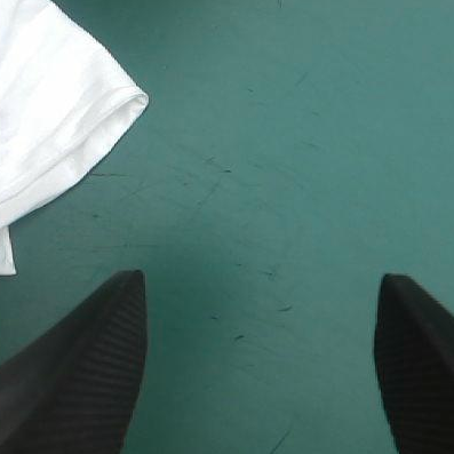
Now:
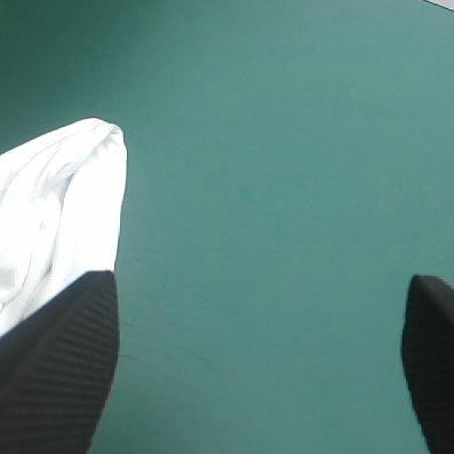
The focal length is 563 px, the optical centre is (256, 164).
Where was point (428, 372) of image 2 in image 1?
on the gripper
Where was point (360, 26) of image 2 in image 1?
out of view
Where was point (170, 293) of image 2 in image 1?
[365, 86]
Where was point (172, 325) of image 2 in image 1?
[362, 120]
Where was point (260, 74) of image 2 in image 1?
out of view
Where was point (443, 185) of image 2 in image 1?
out of view
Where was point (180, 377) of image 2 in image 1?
[363, 176]
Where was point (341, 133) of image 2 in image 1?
out of view
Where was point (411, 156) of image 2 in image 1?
out of view
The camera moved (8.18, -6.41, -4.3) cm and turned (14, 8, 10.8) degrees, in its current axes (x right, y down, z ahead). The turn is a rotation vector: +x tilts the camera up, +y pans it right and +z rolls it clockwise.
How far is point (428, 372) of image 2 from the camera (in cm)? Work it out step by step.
In image 1: it moves with the camera, so can't triangulate
Depth ≈ 10.7 cm
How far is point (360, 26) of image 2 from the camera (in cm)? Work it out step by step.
In image 1: out of view, so can't triangulate
Depth ≈ 58.2 cm
